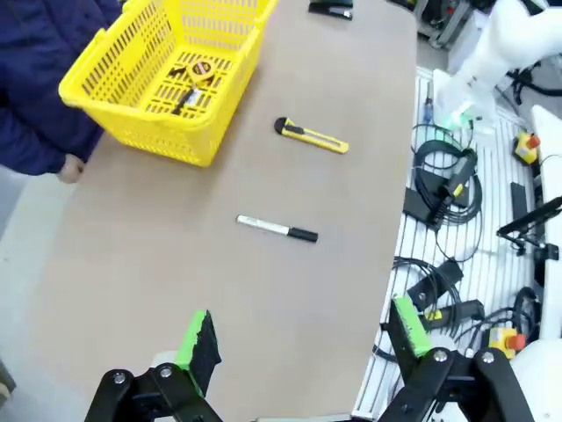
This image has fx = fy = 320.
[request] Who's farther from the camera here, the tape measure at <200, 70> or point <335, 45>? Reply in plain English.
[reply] Point <335, 45>.
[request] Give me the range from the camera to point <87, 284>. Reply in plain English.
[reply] Its depth is about 46.6 centimeters.
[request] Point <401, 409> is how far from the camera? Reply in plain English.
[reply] I'd say 7.0 centimeters.
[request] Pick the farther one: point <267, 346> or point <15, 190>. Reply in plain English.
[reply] It would be point <15, 190>.
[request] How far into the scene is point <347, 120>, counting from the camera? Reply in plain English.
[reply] It's 61.0 centimeters away.
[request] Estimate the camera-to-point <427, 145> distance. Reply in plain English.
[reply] Roughly 77.5 centimeters.
